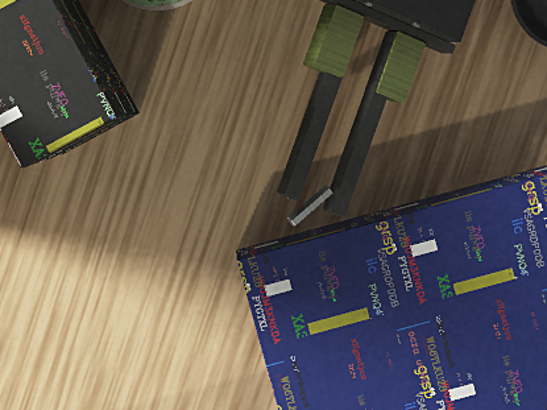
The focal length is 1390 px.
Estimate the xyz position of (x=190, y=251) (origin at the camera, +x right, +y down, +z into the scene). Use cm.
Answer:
(-5.5, 3.1, 92.5)

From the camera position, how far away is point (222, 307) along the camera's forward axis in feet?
3.04

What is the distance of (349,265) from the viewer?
2.864ft

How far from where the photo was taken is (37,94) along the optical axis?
2.357ft

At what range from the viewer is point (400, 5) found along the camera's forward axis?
0.81 m

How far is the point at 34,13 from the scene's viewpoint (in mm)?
715

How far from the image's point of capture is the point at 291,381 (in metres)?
0.88

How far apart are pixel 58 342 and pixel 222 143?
17.2 centimetres

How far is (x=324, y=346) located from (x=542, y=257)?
14.8 centimetres

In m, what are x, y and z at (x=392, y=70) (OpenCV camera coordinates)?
(0.071, -0.081, 0.834)

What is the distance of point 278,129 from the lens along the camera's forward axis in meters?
0.92

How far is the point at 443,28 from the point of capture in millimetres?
827

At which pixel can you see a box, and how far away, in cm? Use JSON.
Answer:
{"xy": [512, 334], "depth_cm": 88.0}
